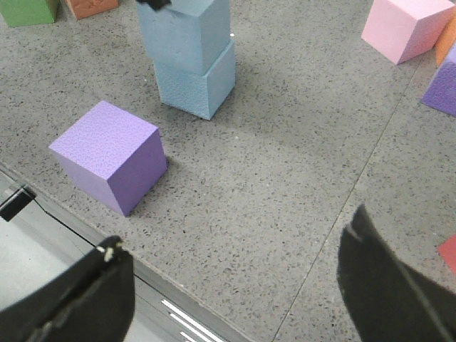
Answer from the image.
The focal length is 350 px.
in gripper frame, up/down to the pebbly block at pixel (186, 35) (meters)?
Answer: up 0.067m
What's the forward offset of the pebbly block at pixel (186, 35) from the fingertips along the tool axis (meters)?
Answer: 0.210m
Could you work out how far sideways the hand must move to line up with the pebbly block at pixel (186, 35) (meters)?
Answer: left 0.037m
